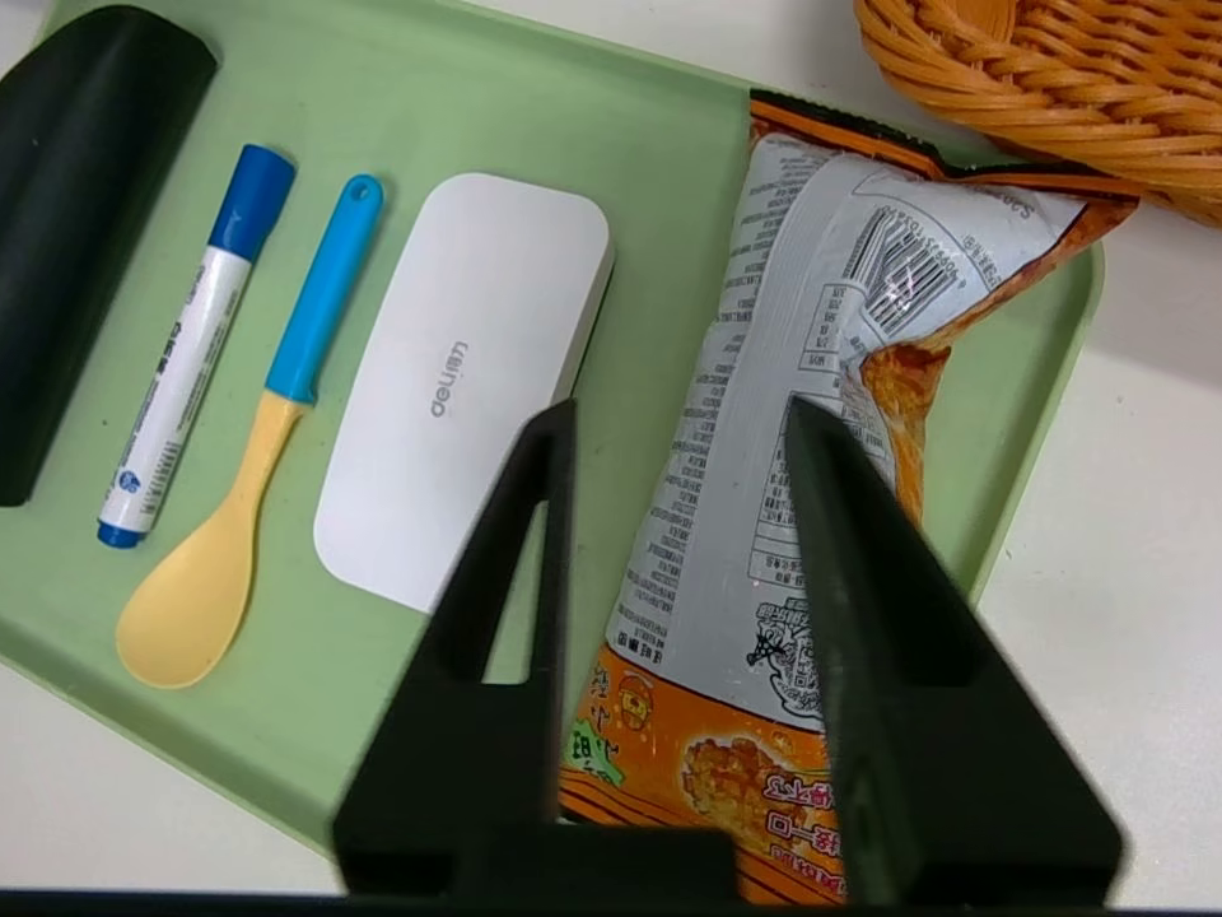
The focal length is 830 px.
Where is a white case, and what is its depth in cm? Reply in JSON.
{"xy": [457, 394], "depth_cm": 23.8}
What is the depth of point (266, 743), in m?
0.267
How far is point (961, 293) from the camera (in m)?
0.193
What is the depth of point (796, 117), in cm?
21.6
